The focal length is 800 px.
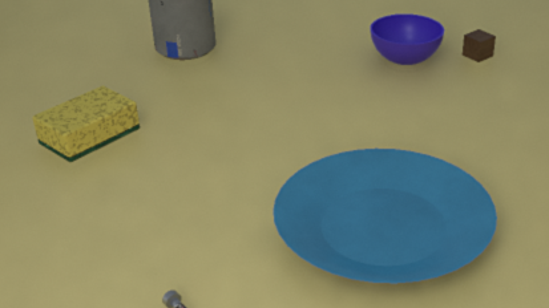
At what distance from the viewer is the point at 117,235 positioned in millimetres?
788

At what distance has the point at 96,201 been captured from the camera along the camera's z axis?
2.747 ft

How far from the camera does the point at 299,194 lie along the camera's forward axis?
80.3 centimetres

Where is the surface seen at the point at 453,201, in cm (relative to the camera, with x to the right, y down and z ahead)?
(18.1, 4.7, 79.2)

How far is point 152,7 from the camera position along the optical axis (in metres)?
1.077

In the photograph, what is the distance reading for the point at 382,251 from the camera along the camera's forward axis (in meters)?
0.742

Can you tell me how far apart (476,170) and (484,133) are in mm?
80

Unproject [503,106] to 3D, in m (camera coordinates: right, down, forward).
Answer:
(0.282, -0.058, 0.967)

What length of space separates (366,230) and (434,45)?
1.192ft

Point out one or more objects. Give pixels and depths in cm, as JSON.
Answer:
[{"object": "cube", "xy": [479, 45], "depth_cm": 105.8}, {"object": "sponge", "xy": [87, 122], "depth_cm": 89.9}, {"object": "bowl", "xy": [406, 33], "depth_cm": 111.1}]

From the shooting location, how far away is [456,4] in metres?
1.239

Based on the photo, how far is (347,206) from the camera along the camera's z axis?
80.4cm

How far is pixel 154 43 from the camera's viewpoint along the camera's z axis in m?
1.114
